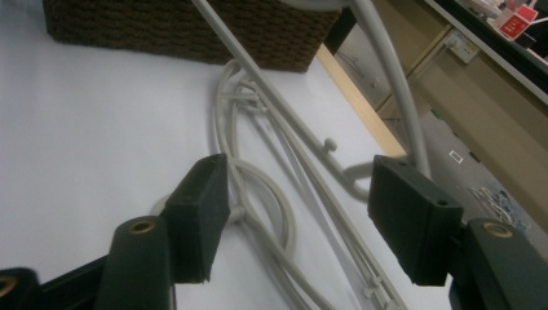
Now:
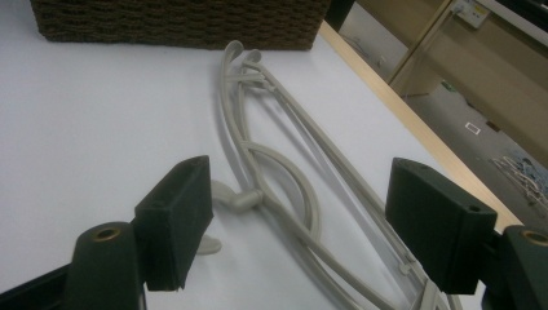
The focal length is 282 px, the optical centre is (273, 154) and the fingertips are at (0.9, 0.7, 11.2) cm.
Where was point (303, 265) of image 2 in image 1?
[276, 284]
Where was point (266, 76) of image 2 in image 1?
[260, 97]
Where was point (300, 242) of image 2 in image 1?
[275, 260]
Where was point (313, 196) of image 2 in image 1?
[291, 216]
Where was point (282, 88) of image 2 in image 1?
[274, 109]
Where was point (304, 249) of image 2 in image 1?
[278, 268]
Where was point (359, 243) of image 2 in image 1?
[330, 264]
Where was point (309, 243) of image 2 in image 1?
[283, 261]
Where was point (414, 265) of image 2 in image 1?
[377, 290]
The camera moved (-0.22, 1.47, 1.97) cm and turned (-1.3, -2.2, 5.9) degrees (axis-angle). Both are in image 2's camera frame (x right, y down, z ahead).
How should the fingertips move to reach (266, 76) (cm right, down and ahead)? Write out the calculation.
Match in image 1: (260, 97)
Lens distortion: small
Corrected for the turn = (260, 97) rotated by (1.3, 2.2, -5.9) degrees = (265, 91)
Disparity in y = 91 - 76 = 15 px
Pixels from centre = 91 - 154 = -63 px
Depth = (focal length * move down - pixels from centre * move ahead) / disparity = (282 * 1.47 - (-63) * 1.97) / 15 = (414.54 - (-124.11)) / 15 = 538.65 / 15 = 35.9 cm
Right of the camera = (x - centre x) * depth / focal length = (266 - 273) * 35.9 / 282 = -0.9 cm
Down from the camera = (y - centre y) * depth / focal length = (76 - 154) * 35.9 / 282 = -9.9 cm
From the fingertips = (right, down, depth) - fingertips = (-0.9, -9.9, 35.9) - (0.9, 0.7, 11.2) = (-1.8, -10.6, 24.7) cm
Between the fingers? no
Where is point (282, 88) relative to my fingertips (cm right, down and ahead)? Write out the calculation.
Match in image 1: (274, 109)
Lens distortion: small
Corrected for the turn = (274, 109) rotated by (1.3, 2.2, -5.9) degrees = (280, 102)
Disparity in y = 102 - 88 = 14 px
Pixels from centre = 102 - 154 = -52 px
Depth = (focal length * move down - pixels from centre * move ahead) / disparity = (282 * 1.47 - (-52) * 1.97) / 14 = (414.54 - (-102.44)) / 14 = 516.98 / 14 = 36.9 cm
Right of the camera = (x - centre x) * depth / focal length = (282 - 273) * 36.9 / 282 = 1.2 cm
Down from the camera = (y - centre y) * depth / focal length = (88 - 154) * 36.9 / 282 = -8.6 cm
From the fingertips = (right, down, depth) - fingertips = (1.2, -8.6, 36.9) - (0.9, 0.7, 11.2) = (0.3, -9.3, 25.7) cm
Between the fingers? no
